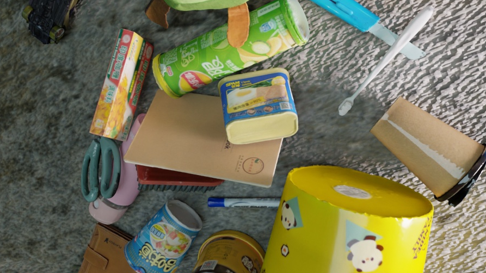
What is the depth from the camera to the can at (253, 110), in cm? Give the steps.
Edges: (223, 112), (294, 100)
Actual span across the view ≈ 9.9 cm
Apparent span = √((294 − 223)² + (112 − 100)²) = 72 px
Focal length ≈ 500 px
Distance = focal length × actual span ÷ apparent span = 500 × 9.9 ÷ 72 = 68.8 cm
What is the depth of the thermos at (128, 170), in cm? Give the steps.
Edges: (145, 113), (90, 215)
Actual span across the view ≈ 19.0 cm
Apparent span = √((145 − 90)² + (215 − 113)²) = 116 px
Distance = focal length × actual span ÷ apparent span = 500 × 19.0 ÷ 116 = 81.9 cm
